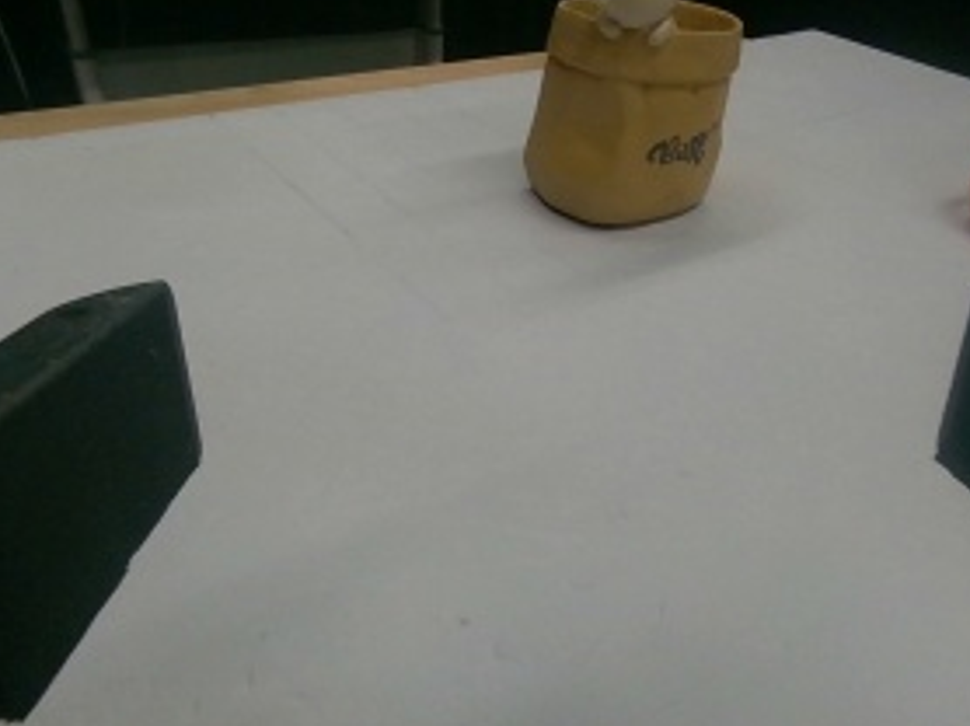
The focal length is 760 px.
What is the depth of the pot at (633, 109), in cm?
30.7
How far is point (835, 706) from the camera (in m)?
0.149
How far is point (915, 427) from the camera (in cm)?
22.4
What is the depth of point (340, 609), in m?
0.158
